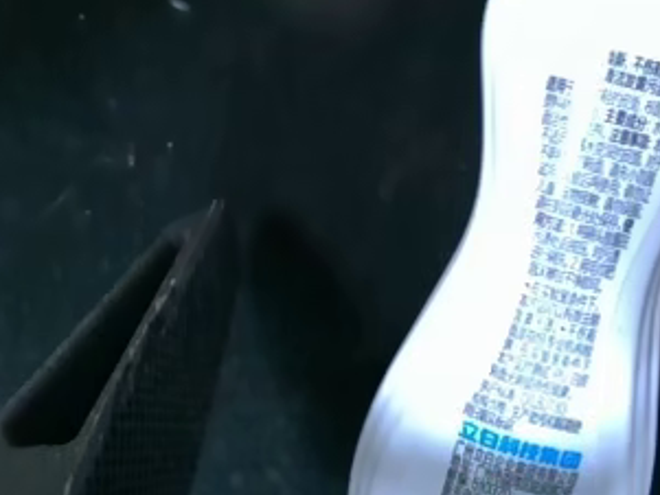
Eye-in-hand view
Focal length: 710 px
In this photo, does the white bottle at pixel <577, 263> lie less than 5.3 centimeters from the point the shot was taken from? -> No
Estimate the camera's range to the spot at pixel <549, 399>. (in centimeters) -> Approx. 9.5 centimeters
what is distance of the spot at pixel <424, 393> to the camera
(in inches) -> Approx. 4.2 inches
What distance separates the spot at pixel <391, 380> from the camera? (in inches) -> Approx. 4.4 inches
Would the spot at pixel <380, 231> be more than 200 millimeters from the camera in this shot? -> No
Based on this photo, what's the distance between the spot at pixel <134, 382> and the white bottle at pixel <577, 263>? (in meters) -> Approx. 0.059 meters
